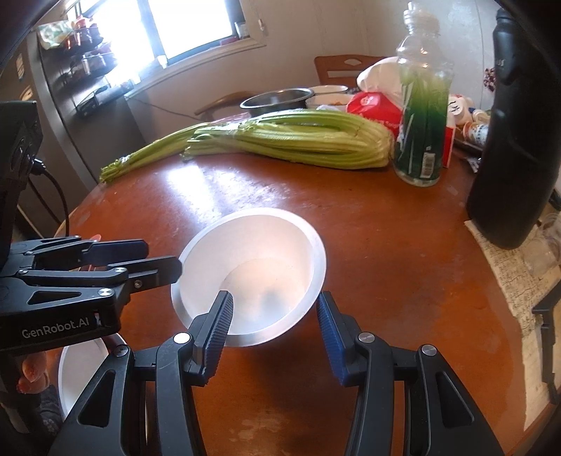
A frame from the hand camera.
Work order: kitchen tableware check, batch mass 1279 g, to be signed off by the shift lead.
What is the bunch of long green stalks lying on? The brown table
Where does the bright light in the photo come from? Bright daylight comes in through the window at the upper left.
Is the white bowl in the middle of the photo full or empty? Empty
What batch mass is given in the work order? The work order gives a batch mass of 1279 g.
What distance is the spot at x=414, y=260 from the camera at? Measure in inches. Depth: 6.7 inches.
